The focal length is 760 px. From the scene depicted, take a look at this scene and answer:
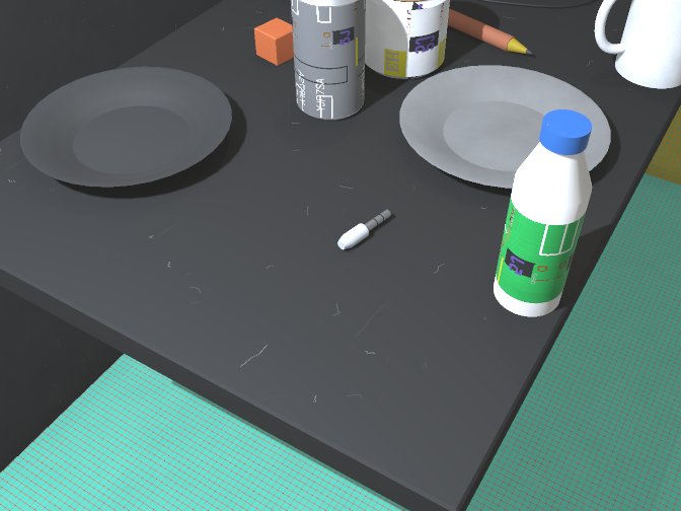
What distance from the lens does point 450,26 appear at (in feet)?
2.815

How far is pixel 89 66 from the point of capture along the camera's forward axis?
108.6cm

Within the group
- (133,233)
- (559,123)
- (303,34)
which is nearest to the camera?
(559,123)

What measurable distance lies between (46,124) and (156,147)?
10.2cm

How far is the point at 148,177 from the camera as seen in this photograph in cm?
64.3

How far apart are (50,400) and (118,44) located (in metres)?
0.594

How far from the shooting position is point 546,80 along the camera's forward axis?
2.452 feet

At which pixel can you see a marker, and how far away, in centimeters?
[485,32], 82.1 centimeters

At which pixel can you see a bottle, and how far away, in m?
(544, 217), 0.487 m

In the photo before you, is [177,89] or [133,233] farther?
[177,89]

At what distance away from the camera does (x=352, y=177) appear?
66.9 cm

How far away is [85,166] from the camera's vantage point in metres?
0.675

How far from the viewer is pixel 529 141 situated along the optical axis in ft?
2.293

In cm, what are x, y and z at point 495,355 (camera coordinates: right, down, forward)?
(10.8, 7.0, 53.0)

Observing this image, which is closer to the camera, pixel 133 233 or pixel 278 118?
pixel 133 233

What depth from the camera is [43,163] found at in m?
0.654

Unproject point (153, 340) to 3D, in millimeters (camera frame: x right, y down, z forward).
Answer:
(-131, 59, 544)

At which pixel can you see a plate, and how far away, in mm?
(492,120), 723 mm

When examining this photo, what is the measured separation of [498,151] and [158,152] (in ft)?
1.001

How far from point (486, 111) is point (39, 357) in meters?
0.842
